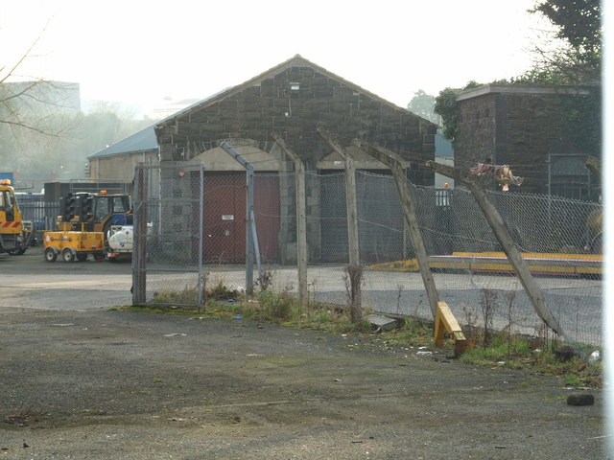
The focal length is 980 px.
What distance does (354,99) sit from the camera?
31422 millimetres

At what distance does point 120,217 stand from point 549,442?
29252 mm

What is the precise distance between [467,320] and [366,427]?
15.8ft

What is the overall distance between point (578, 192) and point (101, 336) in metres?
20.1

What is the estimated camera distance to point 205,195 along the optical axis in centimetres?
3003

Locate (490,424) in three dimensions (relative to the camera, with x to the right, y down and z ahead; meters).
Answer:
(1.40, 1.48, 7.45)

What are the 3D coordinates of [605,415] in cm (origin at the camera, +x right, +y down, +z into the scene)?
(237, 147, 773)

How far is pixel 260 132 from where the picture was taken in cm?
3067

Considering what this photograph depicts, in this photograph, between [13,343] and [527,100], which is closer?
[13,343]

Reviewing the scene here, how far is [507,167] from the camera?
1914 cm

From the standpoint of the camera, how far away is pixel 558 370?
32.3ft

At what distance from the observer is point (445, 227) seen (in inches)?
800

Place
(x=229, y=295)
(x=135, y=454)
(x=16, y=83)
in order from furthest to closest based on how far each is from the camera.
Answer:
(x=16, y=83), (x=229, y=295), (x=135, y=454)

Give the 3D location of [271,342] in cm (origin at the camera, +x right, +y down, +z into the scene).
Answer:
(-46, 144, 1244)

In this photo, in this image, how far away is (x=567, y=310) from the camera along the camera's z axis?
45.3 ft

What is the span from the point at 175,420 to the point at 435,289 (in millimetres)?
5392

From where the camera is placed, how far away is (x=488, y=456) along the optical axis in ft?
21.2

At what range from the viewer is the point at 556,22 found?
3050 centimetres

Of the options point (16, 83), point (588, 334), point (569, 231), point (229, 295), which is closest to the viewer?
point (588, 334)

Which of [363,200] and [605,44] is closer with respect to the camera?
[363,200]

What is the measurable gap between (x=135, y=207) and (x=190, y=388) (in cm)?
734

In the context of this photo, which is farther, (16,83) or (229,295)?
(16,83)

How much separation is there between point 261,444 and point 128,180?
43.4 m
